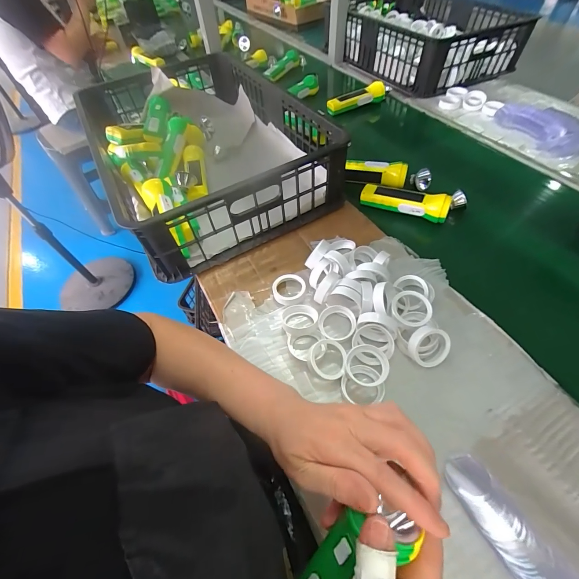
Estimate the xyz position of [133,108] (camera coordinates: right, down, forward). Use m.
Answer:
(-0.416, -0.483, 0.773)

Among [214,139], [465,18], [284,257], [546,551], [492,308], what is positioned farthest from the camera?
[465,18]

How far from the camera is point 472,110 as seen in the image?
30.75 inches

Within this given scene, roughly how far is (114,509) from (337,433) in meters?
0.148

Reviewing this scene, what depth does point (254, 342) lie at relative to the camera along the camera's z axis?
42.2 centimetres

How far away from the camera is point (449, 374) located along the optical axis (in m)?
0.382

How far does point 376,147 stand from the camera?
96.6 centimetres

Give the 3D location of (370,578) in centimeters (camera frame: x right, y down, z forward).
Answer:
(4.6, 16.5, 16.5)

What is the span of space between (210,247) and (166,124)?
37.3cm

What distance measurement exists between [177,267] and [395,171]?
467 millimetres

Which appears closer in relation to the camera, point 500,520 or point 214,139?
point 500,520

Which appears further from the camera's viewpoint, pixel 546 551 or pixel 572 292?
pixel 572 292

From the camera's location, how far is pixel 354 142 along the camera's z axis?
93.6cm

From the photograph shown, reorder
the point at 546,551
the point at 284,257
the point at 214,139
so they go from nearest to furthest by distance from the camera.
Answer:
1. the point at 546,551
2. the point at 284,257
3. the point at 214,139

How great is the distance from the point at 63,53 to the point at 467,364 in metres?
1.724

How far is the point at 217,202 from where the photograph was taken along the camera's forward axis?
1.403 ft

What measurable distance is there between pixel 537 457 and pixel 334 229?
41.9cm

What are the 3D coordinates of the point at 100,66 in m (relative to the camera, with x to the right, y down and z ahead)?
(-0.832, -0.984, 1.277)

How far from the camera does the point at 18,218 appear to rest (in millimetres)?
1872

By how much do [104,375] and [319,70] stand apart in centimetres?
122.7

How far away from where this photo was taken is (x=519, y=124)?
70.6 cm

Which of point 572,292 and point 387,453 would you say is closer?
point 387,453

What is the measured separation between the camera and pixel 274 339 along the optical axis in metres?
0.418
